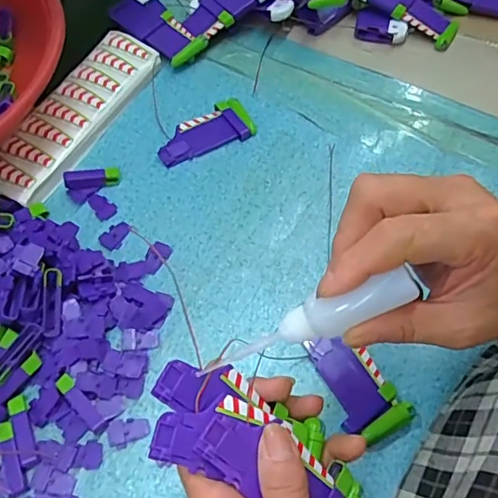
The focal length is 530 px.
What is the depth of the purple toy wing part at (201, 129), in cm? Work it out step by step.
Opposite edges: (157, 155), (253, 122)
Real size ≈ 9.0 cm
Size in pixels = √((253 - 157)² + (155 - 122)²) = 102 px
Distance = focal length × real size / size in pixels = 530 × 9.0 / 102 = 46.8 cm
